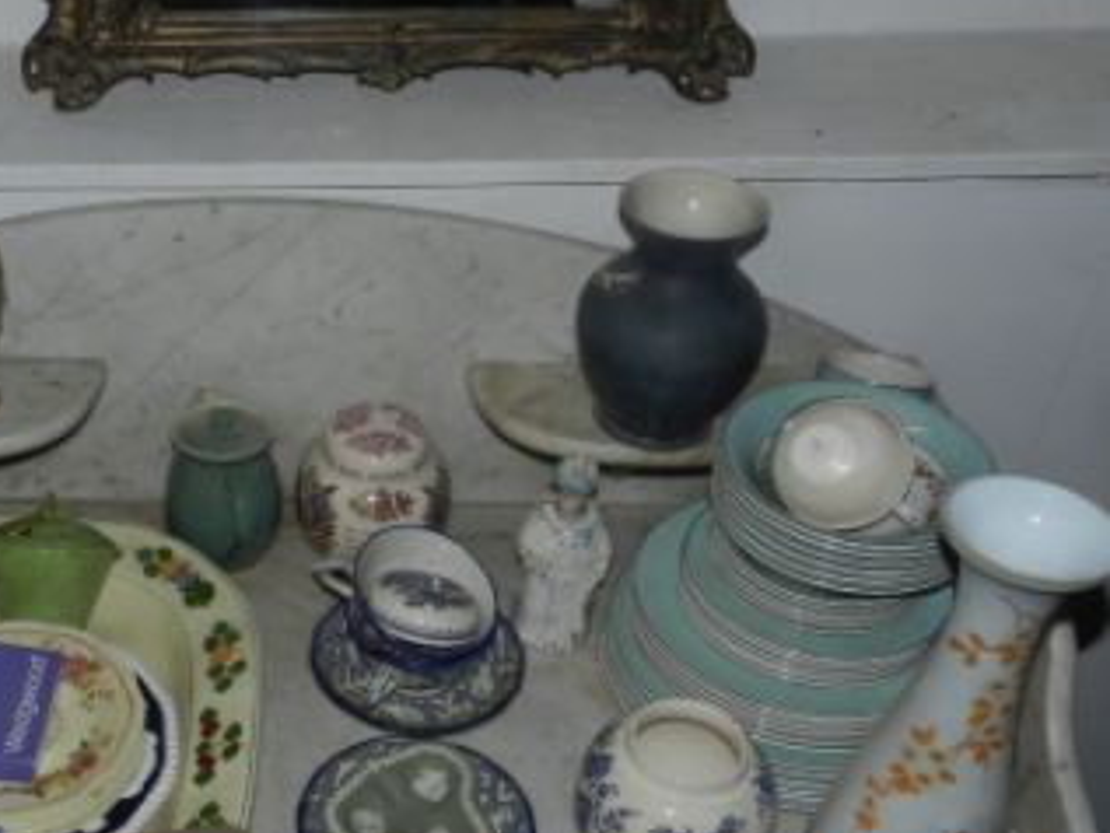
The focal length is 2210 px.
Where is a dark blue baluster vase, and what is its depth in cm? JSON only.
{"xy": [674, 309], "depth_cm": 148.9}
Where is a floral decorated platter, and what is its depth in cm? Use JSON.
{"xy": [141, 785], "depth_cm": 145.5}
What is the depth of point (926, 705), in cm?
130.2
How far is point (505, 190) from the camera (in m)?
1.601
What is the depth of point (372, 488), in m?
1.544
